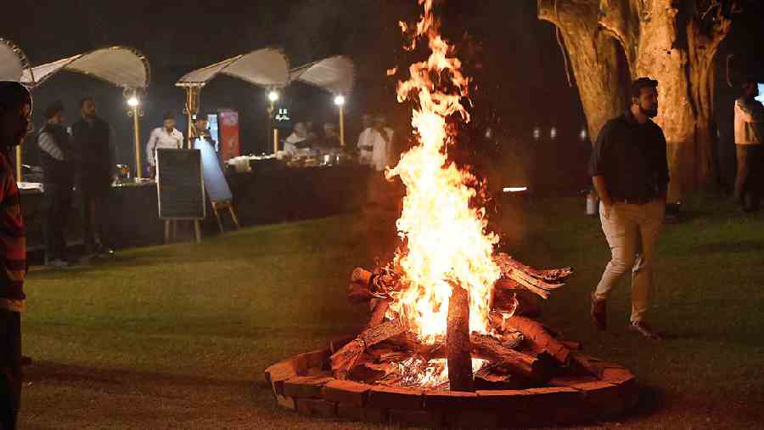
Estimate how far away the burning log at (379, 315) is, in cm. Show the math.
Endpoints: (380, 299), (374, 326)
Physical size ≈ 19.2 cm
Size in pixels = sqrt((380 - 374)^2 + (326 - 299)^2) = 28 px
Focal length ≈ 1080 px
Depth = focal length * physical size / size in pixels = 1080 * 19.2 / 28 = 740.6 cm
